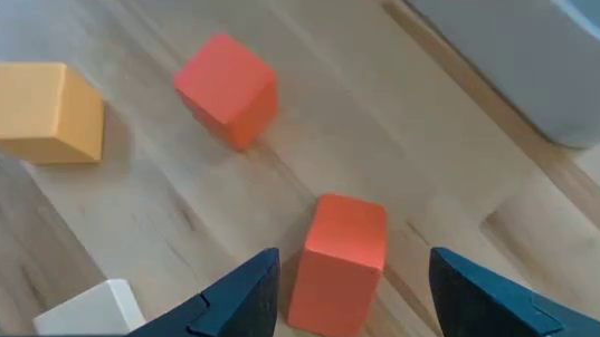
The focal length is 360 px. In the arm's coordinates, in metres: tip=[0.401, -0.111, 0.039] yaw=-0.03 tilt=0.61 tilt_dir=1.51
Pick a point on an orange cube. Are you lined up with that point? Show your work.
Orange cube: pixel (341, 268)
Spot straight below the gripper: (353, 266)
Gap right in the picture ≈ -0.005 m
Gap up in the picture ≈ 0.000 m
Picture right, in the arm's axes = (cos(yaw), sin(yaw)) = (cos(-0.03), sin(-0.03)) = (1.000, -0.030)
Picture up, in the arm's axes = (-sin(yaw), cos(yaw)) = (0.030, 1.000)
Move = gap right * picture right + gap up * picture up = -0.005 * (1.000, -0.030) + 0.000 * (0.030, 1.000) = (-0.005, 0.000) m
New position = tip + move = (0.401, -0.111) + (-0.005, 0.000) = (0.396, -0.111) m
Distance to move = sqrt((-0.005)^2 + 0.000^2) = 0.005 m
Lined up (within 0.02 m)? 0.005 < 0.02, so yes
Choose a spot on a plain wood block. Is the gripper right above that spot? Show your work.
Plain wood block: pixel (40, 109)
Spot straight below the gripper: (353, 266)
Gap right in the picture ≈ -0.115 m
Gap up in the picture ≈ 0.056 m
Picture right, in the arm's axes = (cos(yaw), sin(yaw)) = (cos(-0.03), sin(-0.03)) = (1.000, -0.030)
Picture up, in the arm's axes = (-sin(yaw), cos(yaw)) = (0.030, 1.000)
Move = gap right * picture right + gap up * picture up = -0.115 * (1.000, -0.030) + 0.056 * (0.030, 1.000) = (-0.113, 0.059) m
New position = tip + move = (0.401, -0.111) + (-0.113, 0.059) = (0.288, -0.052) m
Distance to move = sqrt((-0.113)^2 + 0.059^2) = 0.127 m
Lined up (within 0.02 m)? 0.127 >= 0.02, so no
